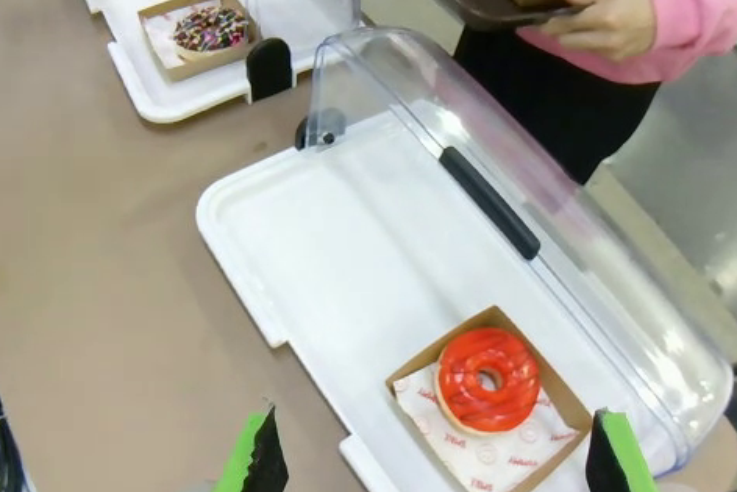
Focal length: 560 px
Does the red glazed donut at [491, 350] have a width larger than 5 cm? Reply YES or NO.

YES

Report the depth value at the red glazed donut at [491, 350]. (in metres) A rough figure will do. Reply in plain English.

The distance from the camera to the red glazed donut at [491, 350] is 0.48 m.

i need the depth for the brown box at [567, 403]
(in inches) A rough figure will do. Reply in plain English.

The camera sees the brown box at [567, 403] at a depth of 19 in.

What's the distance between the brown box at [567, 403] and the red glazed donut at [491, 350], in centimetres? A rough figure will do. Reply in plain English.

The Euclidean distance from the brown box at [567, 403] to the red glazed donut at [491, 350] measures 9 cm.

